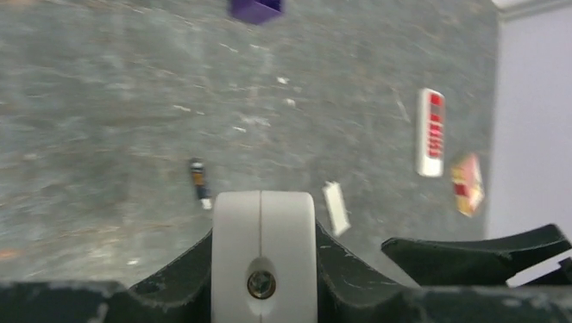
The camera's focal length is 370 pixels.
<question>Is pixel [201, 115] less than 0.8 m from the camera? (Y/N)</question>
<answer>Y.</answer>
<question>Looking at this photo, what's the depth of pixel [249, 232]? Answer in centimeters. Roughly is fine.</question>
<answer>~7 cm.</answer>
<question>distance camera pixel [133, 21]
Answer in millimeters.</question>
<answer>~287 mm.</answer>
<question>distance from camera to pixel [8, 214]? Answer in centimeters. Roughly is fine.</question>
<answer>~23 cm.</answer>
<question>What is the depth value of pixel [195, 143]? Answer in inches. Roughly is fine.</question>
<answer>~13 in.</answer>
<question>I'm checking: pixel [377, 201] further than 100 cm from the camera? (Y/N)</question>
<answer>N.</answer>
